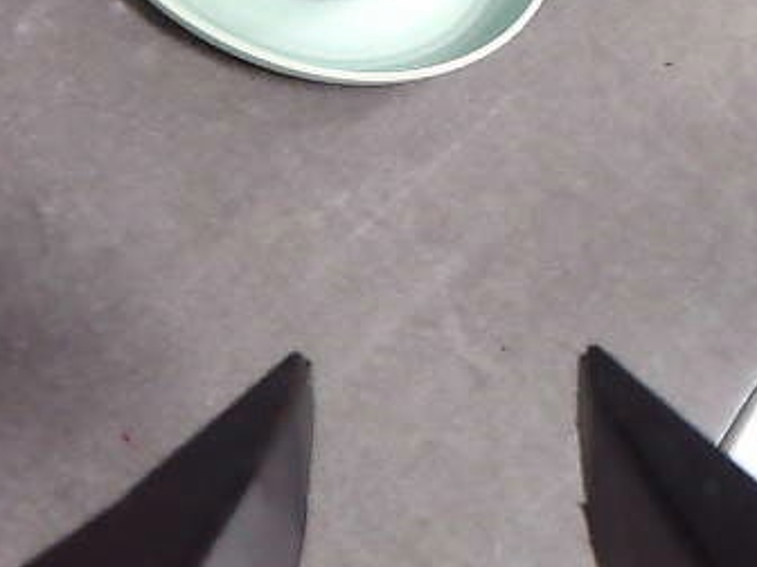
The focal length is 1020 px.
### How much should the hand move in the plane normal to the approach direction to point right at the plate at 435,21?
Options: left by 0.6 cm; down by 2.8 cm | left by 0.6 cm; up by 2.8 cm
left by 0.6 cm; down by 2.8 cm

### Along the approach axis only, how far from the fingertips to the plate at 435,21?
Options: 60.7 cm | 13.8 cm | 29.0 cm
29.0 cm

